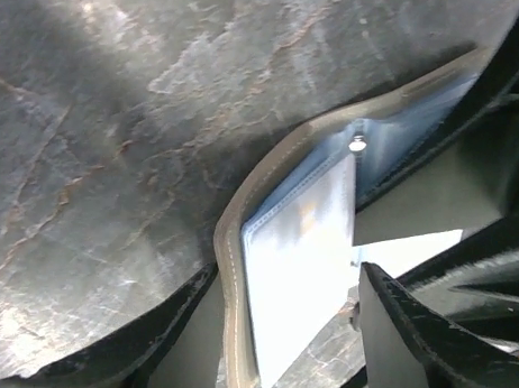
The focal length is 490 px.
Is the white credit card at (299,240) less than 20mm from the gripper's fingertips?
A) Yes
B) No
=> B
